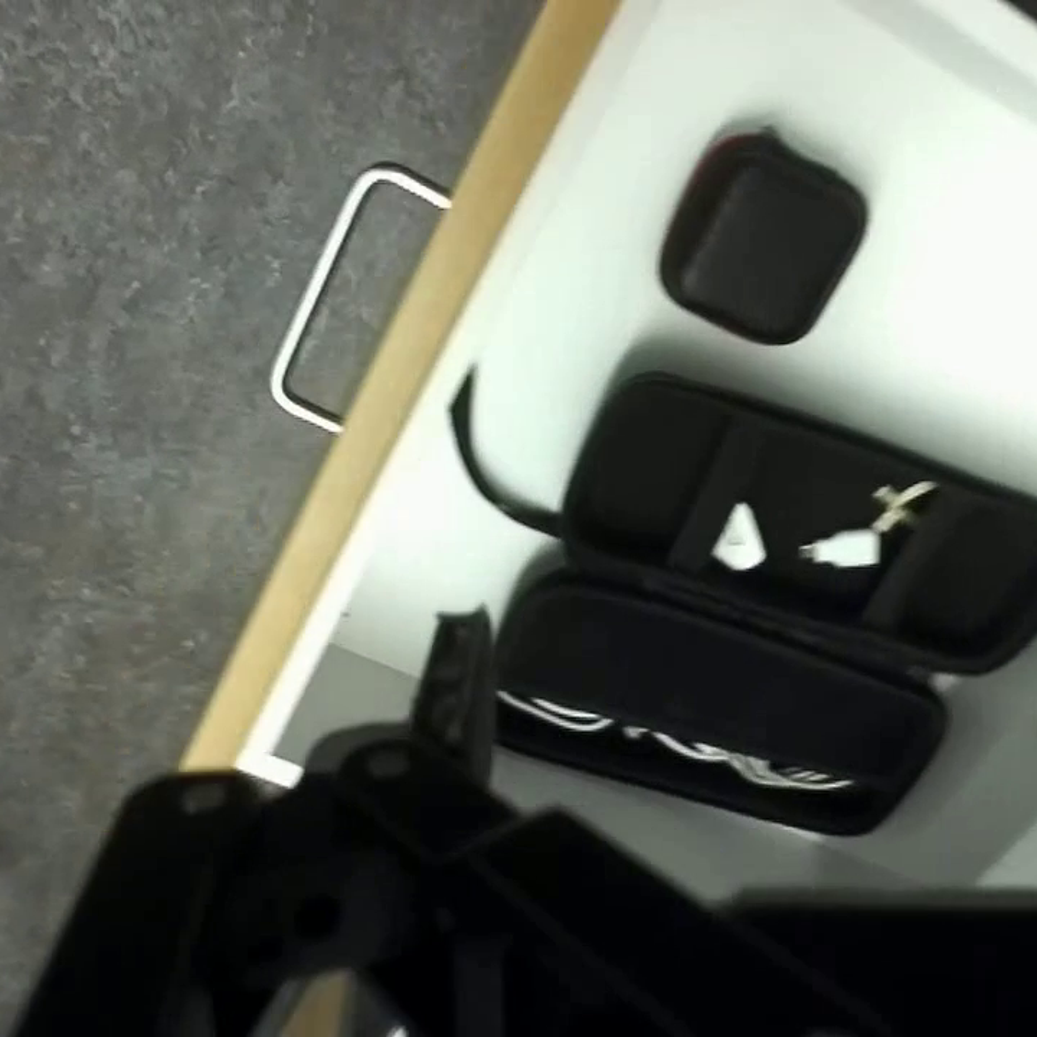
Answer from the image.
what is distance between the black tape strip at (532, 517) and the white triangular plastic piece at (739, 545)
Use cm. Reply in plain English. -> The distance is about 9.9cm.
